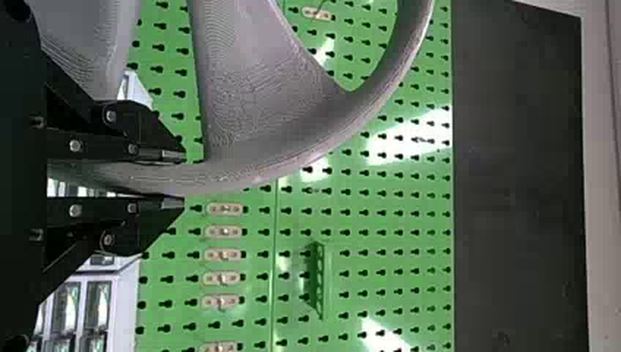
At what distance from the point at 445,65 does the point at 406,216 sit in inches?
17.61

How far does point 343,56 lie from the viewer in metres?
0.803

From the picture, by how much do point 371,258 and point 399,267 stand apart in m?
0.082

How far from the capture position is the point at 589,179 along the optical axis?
43.09 inches

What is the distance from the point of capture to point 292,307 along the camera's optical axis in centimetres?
71.8

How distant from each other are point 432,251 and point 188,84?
28.68 inches

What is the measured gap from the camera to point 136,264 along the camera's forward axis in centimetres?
61.9

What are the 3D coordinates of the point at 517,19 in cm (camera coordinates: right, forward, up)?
(69.3, 105.3, 53.6)

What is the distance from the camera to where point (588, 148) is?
1.105 m

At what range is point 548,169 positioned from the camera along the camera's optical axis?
1.046m

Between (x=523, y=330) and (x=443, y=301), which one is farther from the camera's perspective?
(x=523, y=330)

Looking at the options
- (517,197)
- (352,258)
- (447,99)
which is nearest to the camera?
(352,258)

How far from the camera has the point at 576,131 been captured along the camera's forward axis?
109.5 cm

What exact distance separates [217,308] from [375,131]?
1.836ft

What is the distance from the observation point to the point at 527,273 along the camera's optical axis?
985 millimetres

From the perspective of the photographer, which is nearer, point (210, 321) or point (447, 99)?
point (210, 321)

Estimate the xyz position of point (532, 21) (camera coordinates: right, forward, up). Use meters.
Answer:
(0.756, 1.073, 0.541)

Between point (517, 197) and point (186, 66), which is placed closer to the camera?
point (186, 66)

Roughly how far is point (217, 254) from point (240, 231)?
0.069 meters

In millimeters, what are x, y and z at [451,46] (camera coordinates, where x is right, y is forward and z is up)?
(431, 969, 410)

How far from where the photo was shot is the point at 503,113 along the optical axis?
101.0 centimetres

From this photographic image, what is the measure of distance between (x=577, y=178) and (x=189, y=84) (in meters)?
1.266

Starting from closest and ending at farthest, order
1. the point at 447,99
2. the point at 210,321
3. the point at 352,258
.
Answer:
the point at 210,321, the point at 352,258, the point at 447,99
